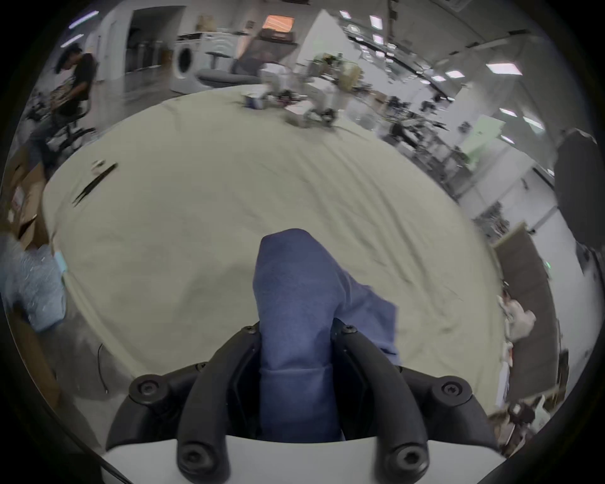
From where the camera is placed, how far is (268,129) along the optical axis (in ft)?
1.473

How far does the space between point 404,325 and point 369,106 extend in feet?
21.676

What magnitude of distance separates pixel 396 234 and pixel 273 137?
0.399m

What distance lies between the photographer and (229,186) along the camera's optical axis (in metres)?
0.286

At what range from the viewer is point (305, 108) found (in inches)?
19.35

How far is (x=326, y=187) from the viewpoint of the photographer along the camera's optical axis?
1.213 feet

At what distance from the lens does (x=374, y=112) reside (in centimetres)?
416.6

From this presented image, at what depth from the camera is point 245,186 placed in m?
0.298

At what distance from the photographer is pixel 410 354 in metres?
0.221

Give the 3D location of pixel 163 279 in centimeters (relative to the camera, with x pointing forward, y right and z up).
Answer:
(17.3, -17.2, -4.6)

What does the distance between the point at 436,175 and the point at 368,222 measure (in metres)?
4.007

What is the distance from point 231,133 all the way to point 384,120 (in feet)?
17.339

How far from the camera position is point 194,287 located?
0.604 feet

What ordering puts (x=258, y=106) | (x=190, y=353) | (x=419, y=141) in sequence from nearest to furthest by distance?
(x=190, y=353) < (x=258, y=106) < (x=419, y=141)

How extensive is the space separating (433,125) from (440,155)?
128.2cm

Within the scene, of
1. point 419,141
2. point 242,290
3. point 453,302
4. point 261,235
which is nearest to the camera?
point 242,290

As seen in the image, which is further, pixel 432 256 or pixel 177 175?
pixel 432 256

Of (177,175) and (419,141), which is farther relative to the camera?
(419,141)

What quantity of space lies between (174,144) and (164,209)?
210 millimetres

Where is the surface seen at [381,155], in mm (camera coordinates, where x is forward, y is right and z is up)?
(643, 326, 363)

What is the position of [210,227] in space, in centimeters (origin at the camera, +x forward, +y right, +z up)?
(23.4, -13.3, 2.1)

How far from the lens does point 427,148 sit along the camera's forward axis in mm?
3129

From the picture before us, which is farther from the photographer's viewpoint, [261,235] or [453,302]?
[453,302]
